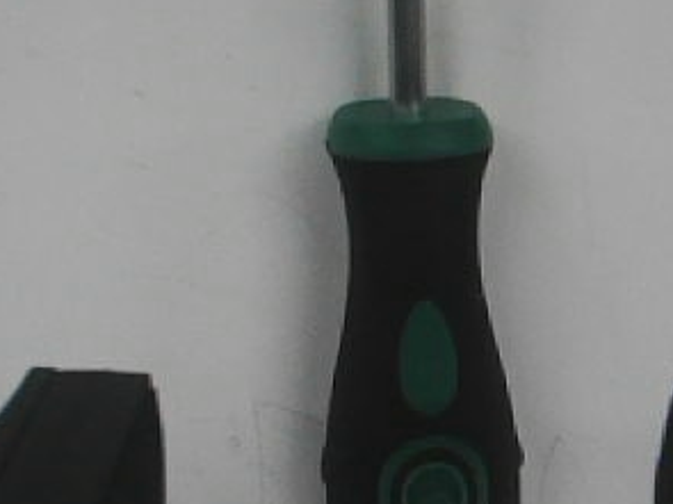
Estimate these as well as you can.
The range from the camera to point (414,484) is 17.9 centimeters.
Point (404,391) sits 17.6 centimeters from the camera.
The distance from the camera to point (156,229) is 19.5 centimeters.
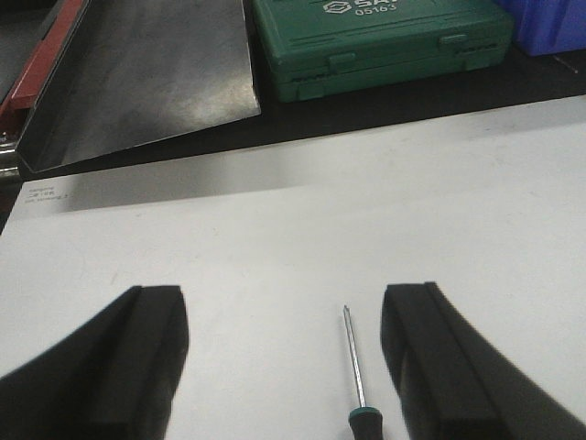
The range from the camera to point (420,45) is 62.5 centimeters.
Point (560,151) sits 58.2 centimeters from the camera.
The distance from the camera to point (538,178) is 55.1 centimeters.
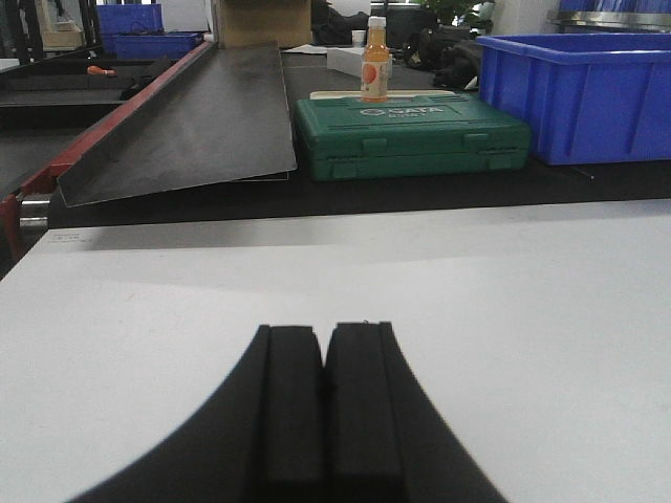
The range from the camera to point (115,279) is 58.9 centimeters.
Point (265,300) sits 54.8 centimeters from the camera.
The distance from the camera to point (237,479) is 6.9 centimeters.
